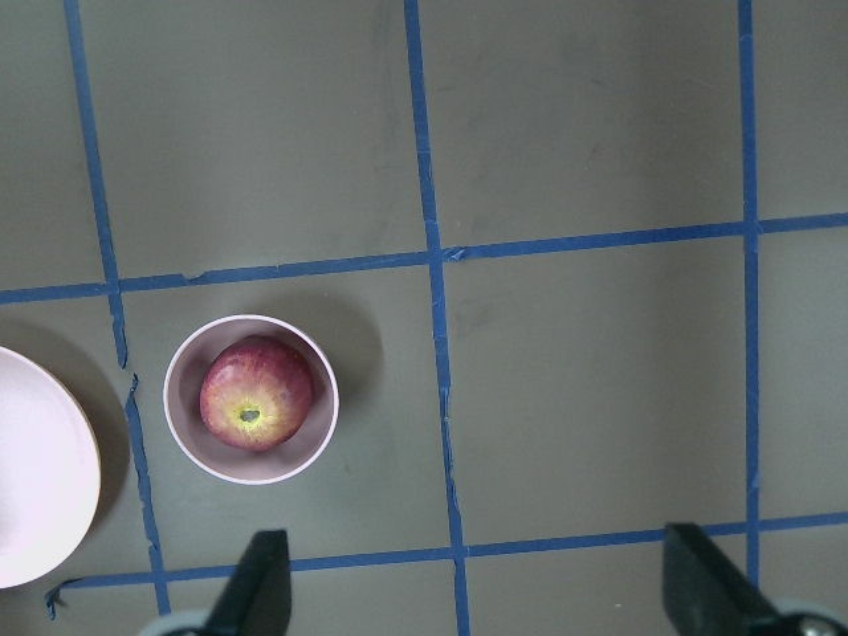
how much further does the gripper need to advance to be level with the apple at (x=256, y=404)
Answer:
24.4 centimeters.
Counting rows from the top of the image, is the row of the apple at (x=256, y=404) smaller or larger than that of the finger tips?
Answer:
Smaller.
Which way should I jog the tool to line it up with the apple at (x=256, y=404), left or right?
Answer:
Left.
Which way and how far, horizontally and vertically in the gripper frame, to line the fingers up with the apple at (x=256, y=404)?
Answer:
12.7 centimeters to the left / 2.4 centimeters down.
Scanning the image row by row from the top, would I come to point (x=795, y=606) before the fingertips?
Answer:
No.
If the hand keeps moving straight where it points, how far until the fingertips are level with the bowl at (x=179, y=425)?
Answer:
26.3 centimeters.
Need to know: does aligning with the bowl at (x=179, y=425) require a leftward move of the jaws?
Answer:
Yes.
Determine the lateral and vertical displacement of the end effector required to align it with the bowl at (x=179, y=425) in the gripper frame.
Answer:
18.7 centimeters to the left / 4.4 centimeters down.
